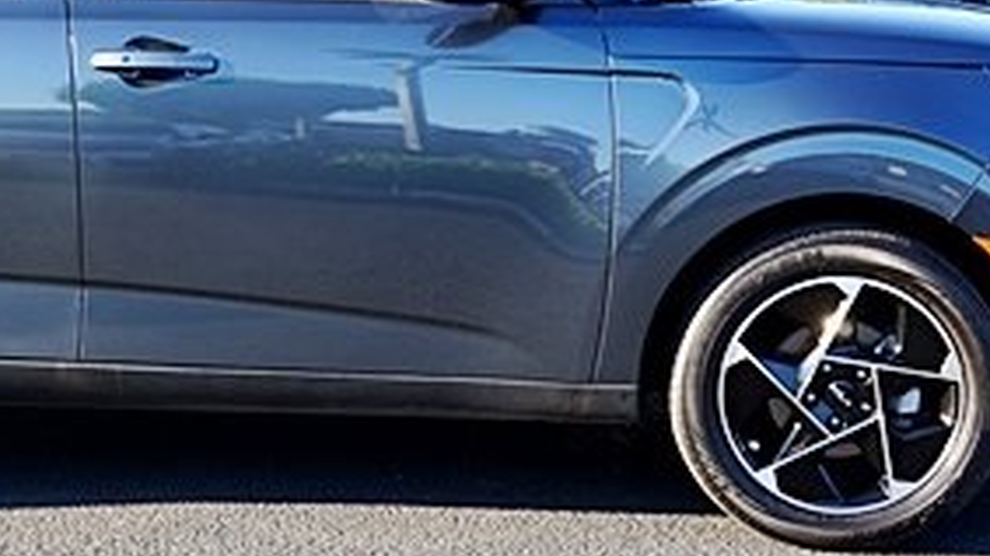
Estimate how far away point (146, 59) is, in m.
4.542
